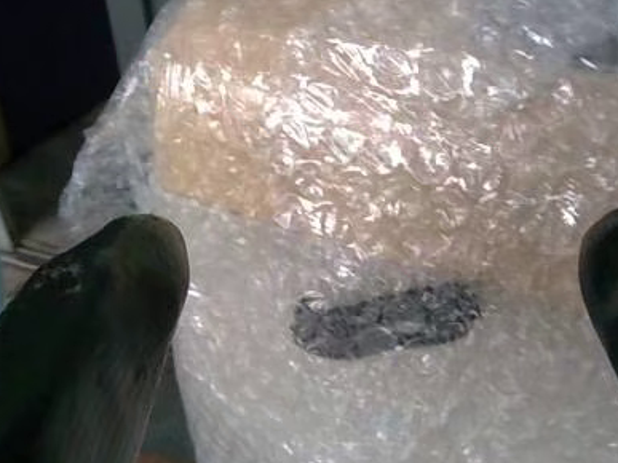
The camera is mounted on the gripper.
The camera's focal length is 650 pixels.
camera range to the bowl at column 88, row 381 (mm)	bowl not visible
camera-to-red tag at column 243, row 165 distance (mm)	red tag not visible
